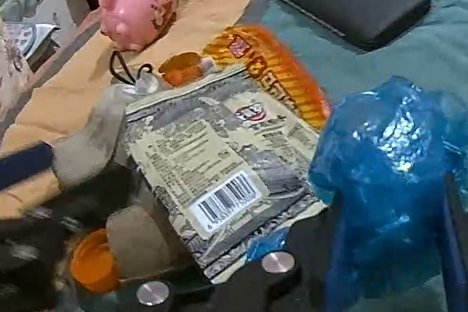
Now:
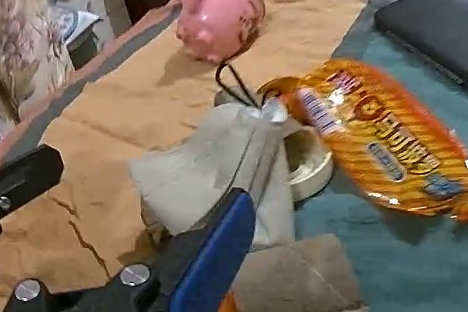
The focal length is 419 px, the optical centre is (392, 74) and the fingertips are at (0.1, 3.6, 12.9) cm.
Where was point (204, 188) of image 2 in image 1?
[98, 159]
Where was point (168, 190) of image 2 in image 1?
[73, 165]
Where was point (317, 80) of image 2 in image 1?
[214, 50]
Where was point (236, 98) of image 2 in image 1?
[121, 80]
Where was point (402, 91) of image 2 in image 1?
[284, 50]
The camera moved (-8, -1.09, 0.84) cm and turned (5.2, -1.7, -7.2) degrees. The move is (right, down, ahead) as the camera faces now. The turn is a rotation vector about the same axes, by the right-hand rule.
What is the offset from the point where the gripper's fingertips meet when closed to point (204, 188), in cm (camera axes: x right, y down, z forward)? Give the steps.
Same point in image 1: (98, 159)
Lens distortion: too large to triangulate
Depth by eye: about 19.2 cm
Right of the camera: about -9.6 cm
Down from the camera: about 5.8 cm
From the fingertips = (right, down, depth) - fingertips = (-9.6, 5.8, 19.2) - (0.1, 3.6, 12.9) = (-9.7, 2.2, 6.3) cm
Would the fingertips close on that exact spot? no
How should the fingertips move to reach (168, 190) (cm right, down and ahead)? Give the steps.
Same point in image 1: (73, 165)
Lens distortion: too large to triangulate
Depth by eye: about 18.7 cm
Right of the camera: about -11.5 cm
Down from the camera: about 6.0 cm
From the fingertips = (right, down, depth) - fingertips = (-11.5, 6.0, 18.7) - (0.1, 3.6, 12.9) = (-11.6, 2.4, 5.8) cm
Would the fingertips close on that exact spot? no
